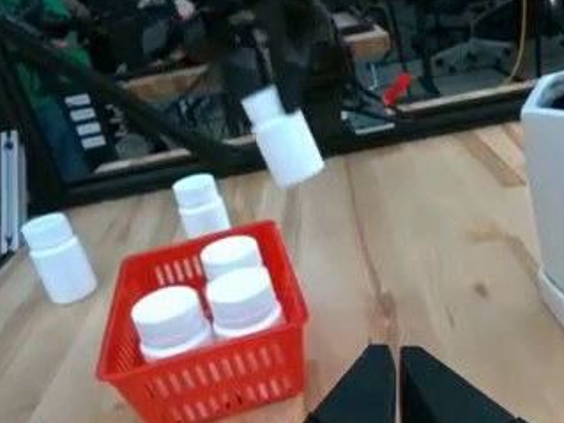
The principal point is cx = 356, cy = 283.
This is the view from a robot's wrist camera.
Input: Using the camera axes x right, y forward, z up, what are the x, y, z coordinates of the bottle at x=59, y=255 in m?
Output: (-0.246, 0.480, 0.018)
